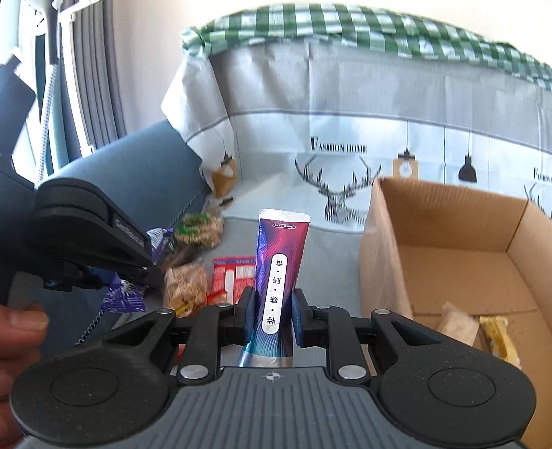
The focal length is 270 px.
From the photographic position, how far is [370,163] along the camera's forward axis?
56.1 centimetres

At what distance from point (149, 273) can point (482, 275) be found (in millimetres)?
412

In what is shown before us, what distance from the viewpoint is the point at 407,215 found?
345 mm

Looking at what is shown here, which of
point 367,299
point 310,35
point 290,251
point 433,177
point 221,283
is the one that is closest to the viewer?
point 290,251

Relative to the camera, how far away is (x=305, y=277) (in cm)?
35.9

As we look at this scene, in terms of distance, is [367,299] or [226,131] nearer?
[367,299]

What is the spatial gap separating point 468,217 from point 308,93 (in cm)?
40.6

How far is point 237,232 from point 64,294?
29.3 centimetres

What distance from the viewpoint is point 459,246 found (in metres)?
0.349

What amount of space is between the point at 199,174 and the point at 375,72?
1.440 ft

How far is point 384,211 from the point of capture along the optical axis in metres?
0.253

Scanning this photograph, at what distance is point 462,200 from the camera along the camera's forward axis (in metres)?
0.311

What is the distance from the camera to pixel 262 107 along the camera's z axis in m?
0.537

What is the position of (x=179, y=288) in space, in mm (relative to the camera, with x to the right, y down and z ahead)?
(-113, 74, 293)

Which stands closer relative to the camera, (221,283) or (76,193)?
(76,193)

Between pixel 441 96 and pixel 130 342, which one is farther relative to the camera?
pixel 441 96

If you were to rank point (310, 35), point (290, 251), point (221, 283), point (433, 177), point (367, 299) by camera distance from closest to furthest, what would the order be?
point (290, 251) < point (367, 299) < point (221, 283) < point (310, 35) < point (433, 177)

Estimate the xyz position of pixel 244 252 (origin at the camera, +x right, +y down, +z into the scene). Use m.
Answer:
(-0.048, 0.043, 0.403)

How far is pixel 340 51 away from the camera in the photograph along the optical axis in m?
0.487

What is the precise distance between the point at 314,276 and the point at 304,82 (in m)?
0.413

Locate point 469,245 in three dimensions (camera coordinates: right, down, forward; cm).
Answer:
(30.8, 3.1, 34.4)

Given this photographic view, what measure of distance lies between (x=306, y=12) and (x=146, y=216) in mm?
547

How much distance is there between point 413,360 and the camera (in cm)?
5.6
